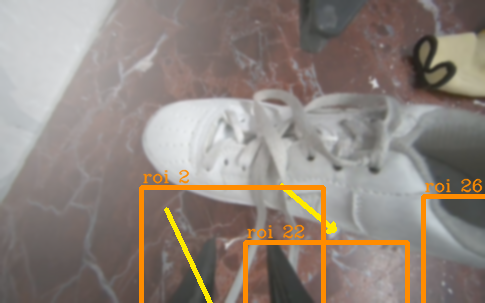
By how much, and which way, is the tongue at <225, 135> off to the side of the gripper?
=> 1.1 cm left
